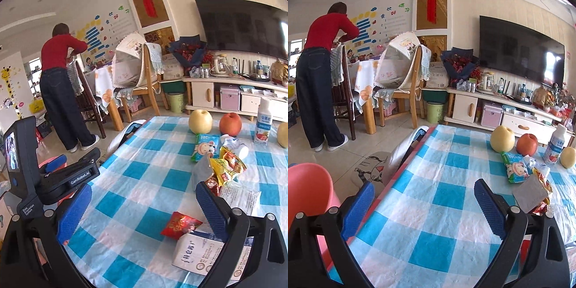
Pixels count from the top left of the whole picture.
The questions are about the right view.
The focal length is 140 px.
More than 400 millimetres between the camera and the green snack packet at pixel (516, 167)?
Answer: nope
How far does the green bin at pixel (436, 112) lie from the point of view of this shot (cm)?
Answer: 158.1 centimetres or so.
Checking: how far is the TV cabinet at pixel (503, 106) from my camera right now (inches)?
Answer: Looks like 53.6 inches.
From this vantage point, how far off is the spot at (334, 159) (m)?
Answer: It's about 0.967 metres away.
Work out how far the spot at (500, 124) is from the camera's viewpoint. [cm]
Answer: That's 135.7 centimetres.
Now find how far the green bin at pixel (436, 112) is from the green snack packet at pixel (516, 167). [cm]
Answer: About 137.7 centimetres.
